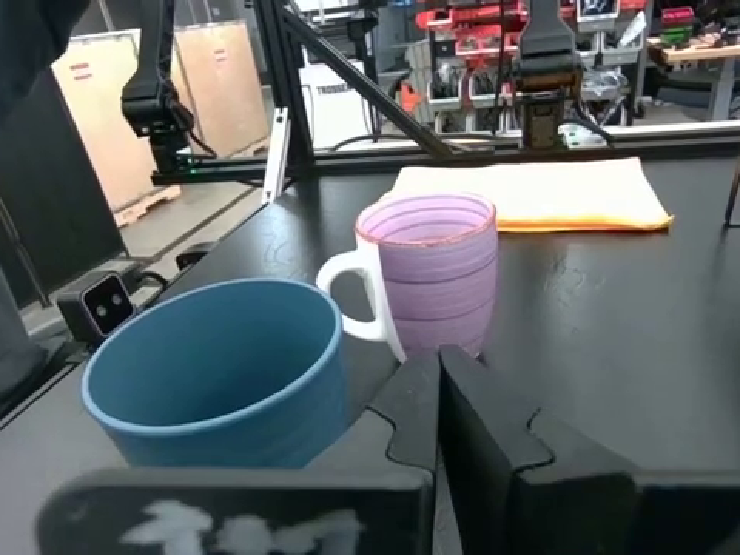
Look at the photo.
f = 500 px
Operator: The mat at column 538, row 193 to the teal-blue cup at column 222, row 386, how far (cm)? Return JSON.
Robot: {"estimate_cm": 43.9}
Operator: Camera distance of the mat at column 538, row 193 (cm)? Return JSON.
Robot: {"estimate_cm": 54.6}
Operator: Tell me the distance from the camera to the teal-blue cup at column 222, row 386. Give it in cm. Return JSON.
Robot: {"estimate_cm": 21.3}
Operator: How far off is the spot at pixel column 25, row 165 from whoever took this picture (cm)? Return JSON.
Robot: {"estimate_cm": 218.2}
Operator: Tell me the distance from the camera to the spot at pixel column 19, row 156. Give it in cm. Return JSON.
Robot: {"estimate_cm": 216.2}
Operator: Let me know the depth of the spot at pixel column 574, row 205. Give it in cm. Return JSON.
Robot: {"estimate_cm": 50.4}
